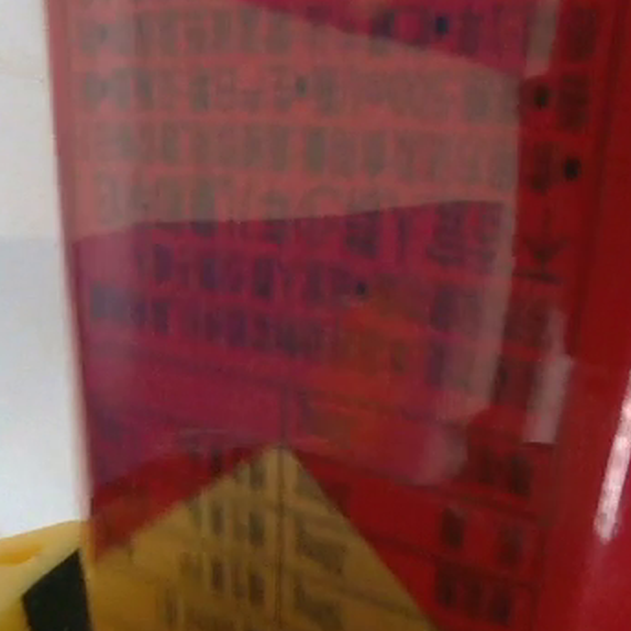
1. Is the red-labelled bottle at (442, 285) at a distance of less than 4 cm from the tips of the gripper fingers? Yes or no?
no
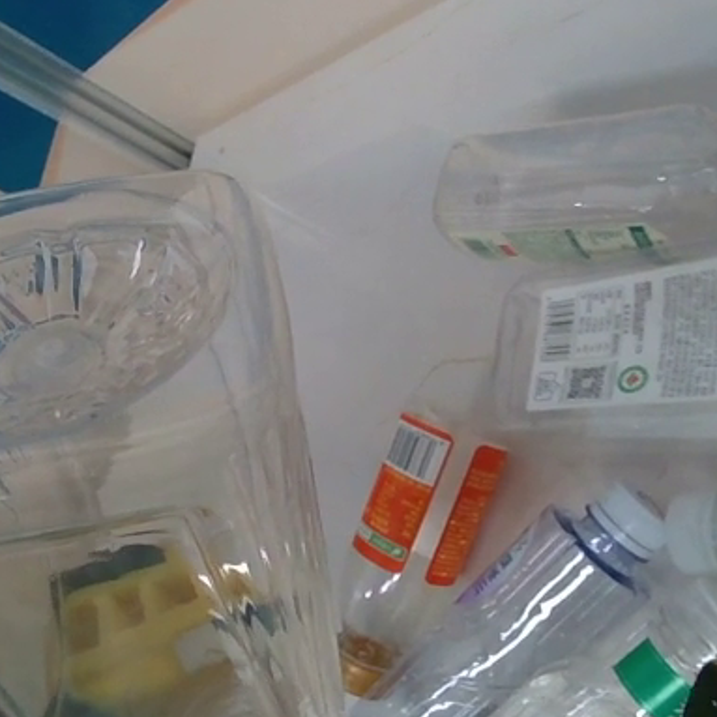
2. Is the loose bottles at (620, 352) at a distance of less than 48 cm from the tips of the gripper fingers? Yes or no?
yes
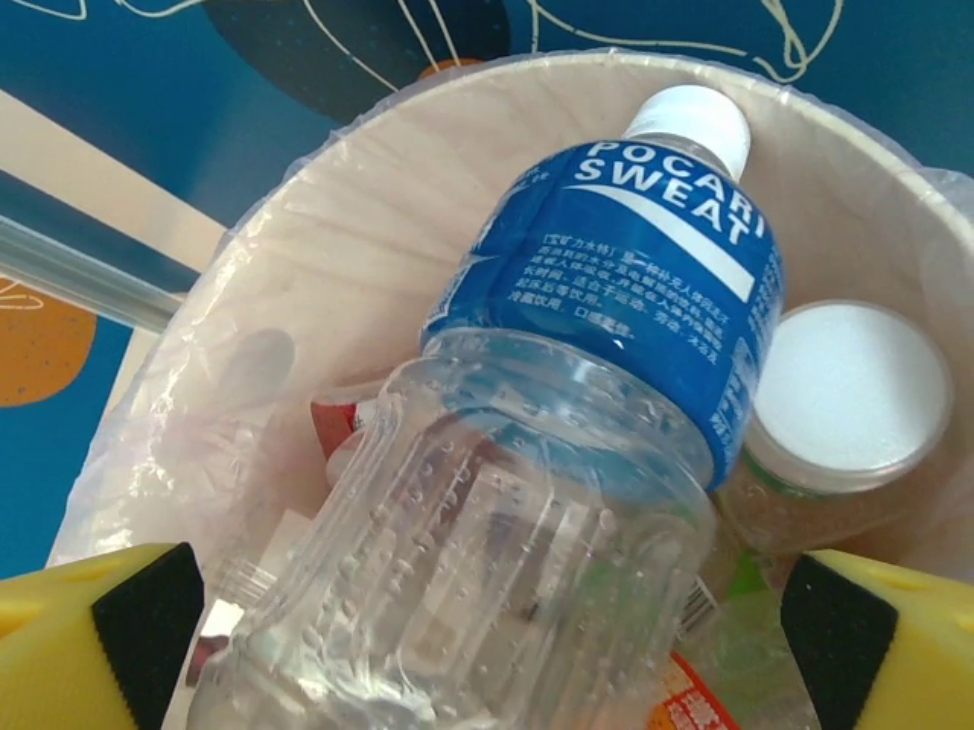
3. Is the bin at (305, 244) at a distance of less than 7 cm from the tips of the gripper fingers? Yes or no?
no
